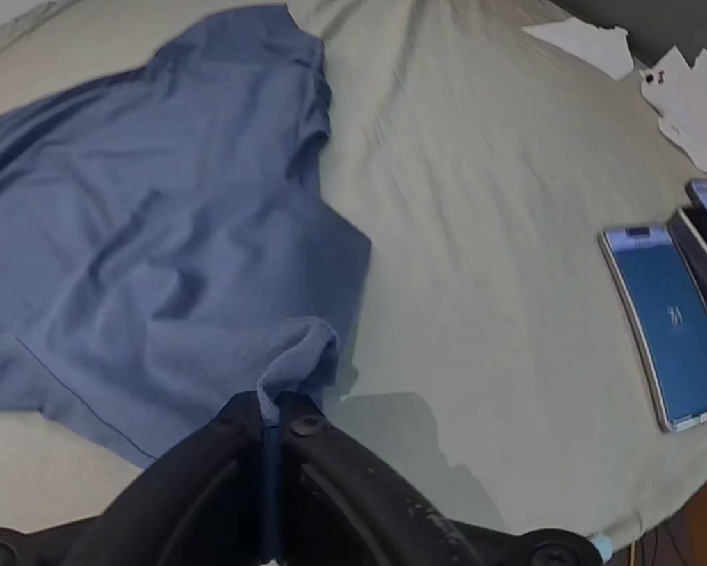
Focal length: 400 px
### Find the depth of the point at (209, 211). In centimeters, please. Use a full sentence.
The range from the camera to the point at (209, 211) is 26.1 centimeters.

### the depth at the point at (619, 272) in centimeters? Use a full sentence.
In this image, the depth of the point at (619, 272) is roughly 25.2 centimeters.

### How far off is the point at (360, 421) from whoever took this picture in centimeters? Use a full sentence.
In camera coordinates, the point at (360, 421) has a depth of 20.6 centimeters.

### Camera distance of the point at (573, 323) in centimeters? Use a full sentence.
From the viewpoint of this photo, the point at (573, 323) is 23.6 centimeters away.

### If I'm looking through this camera, how far away is the point at (383, 365) in centimeters? Use a full sentence.
From the look of it, the point at (383, 365) is 22.3 centimeters from the camera.

### distance the point at (383, 365) and the point at (573, 323)
In centimeters, please. Use a full sentence.
Measured in 3D, the distance from the point at (383, 365) to the point at (573, 323) is 12.8 centimeters.

### distance camera the point at (424, 268)
In centimeters, please. Use a full sentence.
From the lens, the point at (424, 268) is about 25.9 centimeters away.

### Straight-line distance, the point at (360, 421) to the point at (209, 211) in centimeters? Use a full sentence.
The real-world distance between the point at (360, 421) and the point at (209, 211) is approximately 17.2 centimeters.

